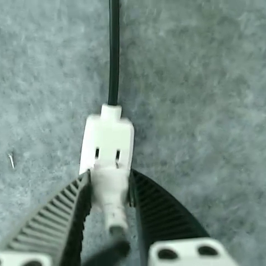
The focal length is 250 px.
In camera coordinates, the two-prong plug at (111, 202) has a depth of 0.118 meters.
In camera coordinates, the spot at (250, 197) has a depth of 0.184 meters.
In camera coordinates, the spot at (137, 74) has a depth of 0.150 meters.
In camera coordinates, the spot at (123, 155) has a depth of 0.143 meters.
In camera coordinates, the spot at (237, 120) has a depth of 0.165 meters.
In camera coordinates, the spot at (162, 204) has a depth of 0.100 meters.
